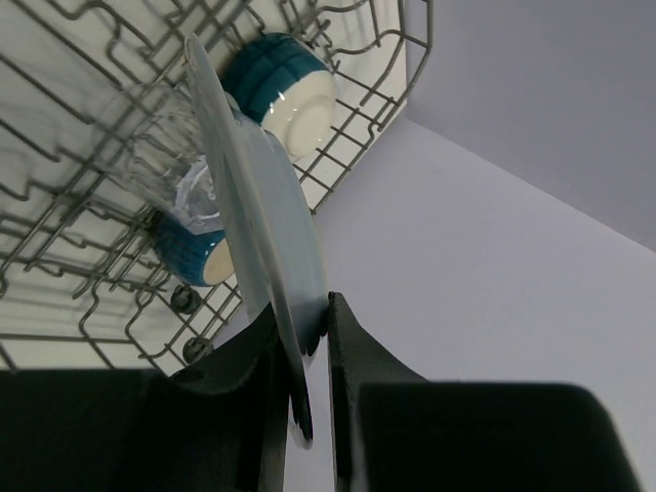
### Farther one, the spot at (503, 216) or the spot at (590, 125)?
the spot at (503, 216)

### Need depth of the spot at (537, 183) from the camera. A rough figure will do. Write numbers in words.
sixty centimetres

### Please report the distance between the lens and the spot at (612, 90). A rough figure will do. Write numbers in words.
forty centimetres

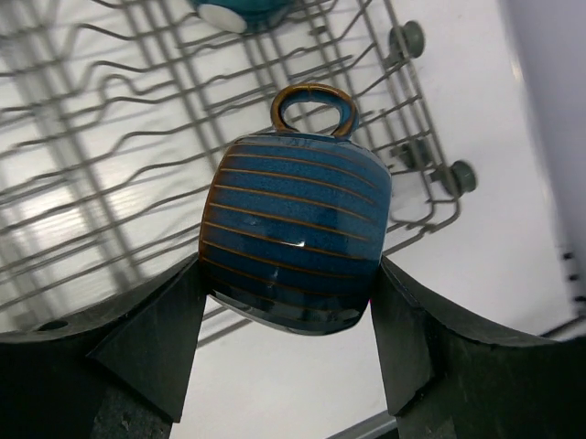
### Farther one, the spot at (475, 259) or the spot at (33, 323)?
the spot at (475, 259)

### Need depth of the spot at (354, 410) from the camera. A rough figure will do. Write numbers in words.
thirty-eight centimetres

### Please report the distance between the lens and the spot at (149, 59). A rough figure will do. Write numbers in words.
thirty-two centimetres

